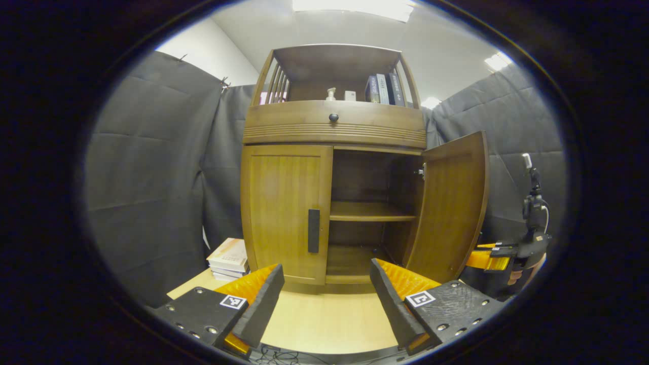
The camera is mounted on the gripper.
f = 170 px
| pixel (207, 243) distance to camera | 0.968 metres |
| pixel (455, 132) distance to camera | 1.038 metres |
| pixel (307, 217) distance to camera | 0.513 metres |
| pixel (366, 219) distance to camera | 0.517 metres |
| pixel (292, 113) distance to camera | 0.500 metres |
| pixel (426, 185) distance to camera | 0.436 metres |
